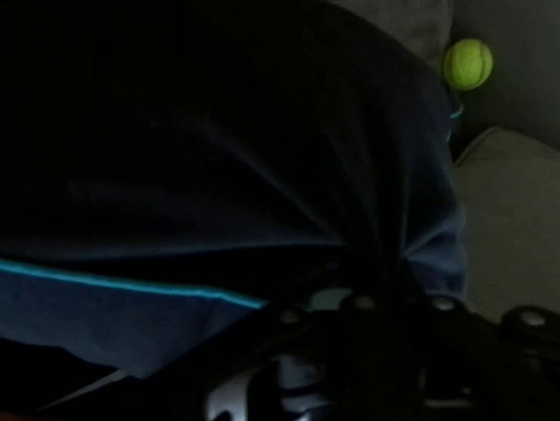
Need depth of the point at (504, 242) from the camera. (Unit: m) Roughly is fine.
0.57 meters
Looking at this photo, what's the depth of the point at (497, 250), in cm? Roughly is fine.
57 centimeters
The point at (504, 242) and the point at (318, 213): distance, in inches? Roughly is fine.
19 inches
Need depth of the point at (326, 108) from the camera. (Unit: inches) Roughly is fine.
5 inches
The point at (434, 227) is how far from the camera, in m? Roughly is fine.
0.14 meters
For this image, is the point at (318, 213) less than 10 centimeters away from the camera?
No
